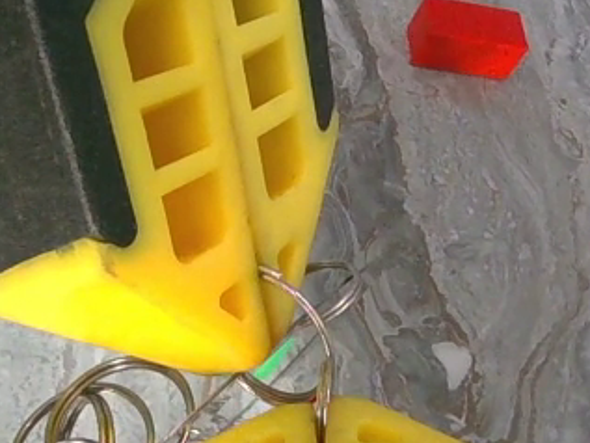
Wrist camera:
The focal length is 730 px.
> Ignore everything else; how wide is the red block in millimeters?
40 millimeters
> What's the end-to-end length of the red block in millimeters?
67 millimeters
